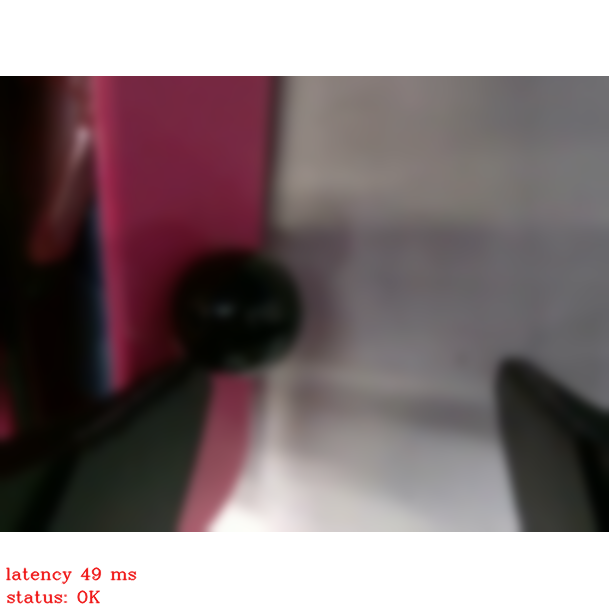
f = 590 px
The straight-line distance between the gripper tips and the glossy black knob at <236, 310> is 33 millimetres.
